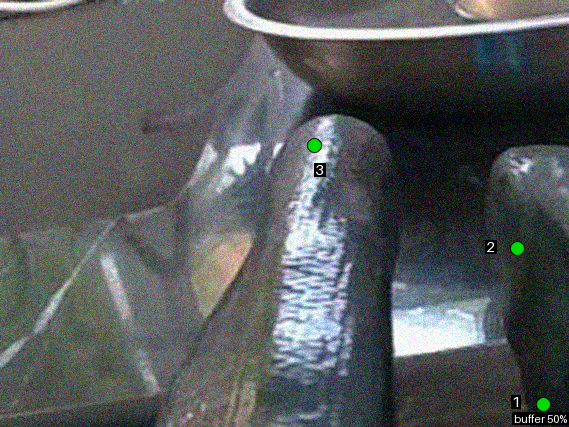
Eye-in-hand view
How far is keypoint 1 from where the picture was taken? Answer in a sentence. Keypoint 1 sits about 7.8 centimeters away.
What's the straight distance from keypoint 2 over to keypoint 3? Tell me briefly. Around 2.3 centimeters, point to point.
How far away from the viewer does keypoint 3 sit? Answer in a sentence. It's roughly 9.1 centimeters from the lens.
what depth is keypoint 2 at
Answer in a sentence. It's about 8.4 centimeters away.
